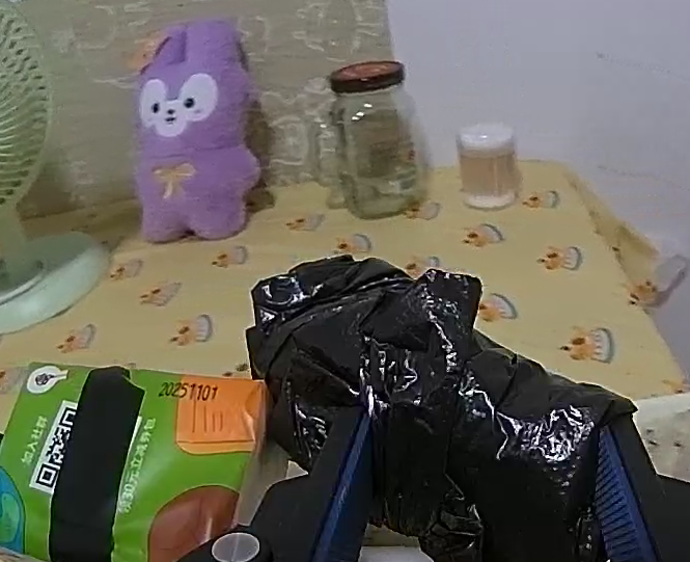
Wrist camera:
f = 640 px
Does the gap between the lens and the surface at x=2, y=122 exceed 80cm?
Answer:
nope
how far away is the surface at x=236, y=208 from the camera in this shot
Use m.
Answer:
~0.633m
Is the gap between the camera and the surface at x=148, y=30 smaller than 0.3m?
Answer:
nope
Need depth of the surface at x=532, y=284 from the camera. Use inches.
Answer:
~18.6in
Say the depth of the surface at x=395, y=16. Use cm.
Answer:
~62.5cm
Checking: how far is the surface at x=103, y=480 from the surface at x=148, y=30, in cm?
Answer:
~62.9cm
